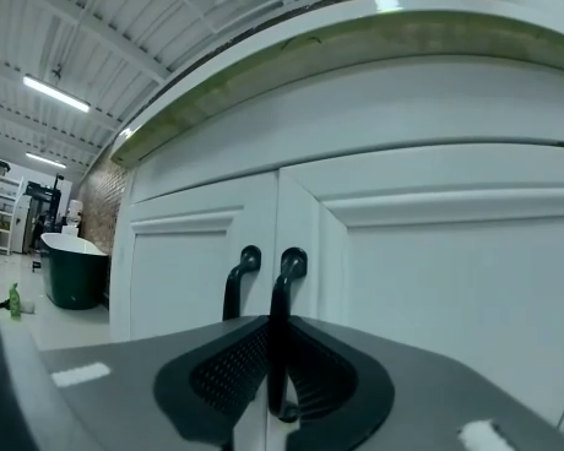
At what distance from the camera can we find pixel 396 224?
9.1 centimetres

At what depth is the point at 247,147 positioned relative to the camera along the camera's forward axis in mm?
156

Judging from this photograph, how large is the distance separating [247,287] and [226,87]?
0.625 feet

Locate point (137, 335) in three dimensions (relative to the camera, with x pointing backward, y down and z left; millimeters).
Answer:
(-190, 149, 195)

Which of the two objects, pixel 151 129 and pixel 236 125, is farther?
pixel 151 129

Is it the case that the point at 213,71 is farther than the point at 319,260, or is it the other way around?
the point at 213,71

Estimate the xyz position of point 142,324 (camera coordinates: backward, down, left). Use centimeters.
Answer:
(-18.7, 12.7, 17.8)

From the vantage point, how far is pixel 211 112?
18.9 cm

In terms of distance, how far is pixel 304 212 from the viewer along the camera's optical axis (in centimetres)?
11.7

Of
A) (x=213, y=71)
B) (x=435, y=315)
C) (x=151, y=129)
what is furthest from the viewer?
(x=151, y=129)

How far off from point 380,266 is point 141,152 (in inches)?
14.48

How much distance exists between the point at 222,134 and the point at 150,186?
5.78 inches

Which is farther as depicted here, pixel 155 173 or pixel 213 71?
pixel 155 173

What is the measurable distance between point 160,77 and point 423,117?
301.6 centimetres

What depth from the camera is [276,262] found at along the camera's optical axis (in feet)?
0.391

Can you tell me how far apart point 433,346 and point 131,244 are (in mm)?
344

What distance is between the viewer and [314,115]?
0.430 feet

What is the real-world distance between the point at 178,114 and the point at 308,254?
22.6 cm

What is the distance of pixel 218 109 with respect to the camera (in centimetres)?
18.5

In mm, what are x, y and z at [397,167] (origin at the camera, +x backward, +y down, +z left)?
(-96, -34, -68)

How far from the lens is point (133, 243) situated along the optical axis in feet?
0.753

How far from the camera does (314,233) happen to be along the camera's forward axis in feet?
0.365

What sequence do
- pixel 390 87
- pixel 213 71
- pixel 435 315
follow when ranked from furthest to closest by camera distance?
1. pixel 213 71
2. pixel 390 87
3. pixel 435 315
